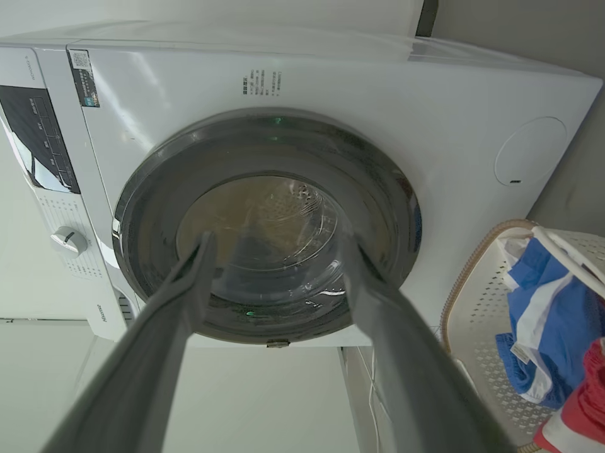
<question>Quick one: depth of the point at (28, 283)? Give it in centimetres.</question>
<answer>120.3 cm</answer>
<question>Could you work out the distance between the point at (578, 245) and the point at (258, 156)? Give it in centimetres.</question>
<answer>39.7 cm</answer>
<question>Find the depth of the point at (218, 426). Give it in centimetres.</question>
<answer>117.5 cm</answer>
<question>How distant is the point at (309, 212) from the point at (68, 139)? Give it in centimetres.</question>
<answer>37.8 cm</answer>
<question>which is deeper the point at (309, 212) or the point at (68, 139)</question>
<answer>The point at (309, 212)</answer>
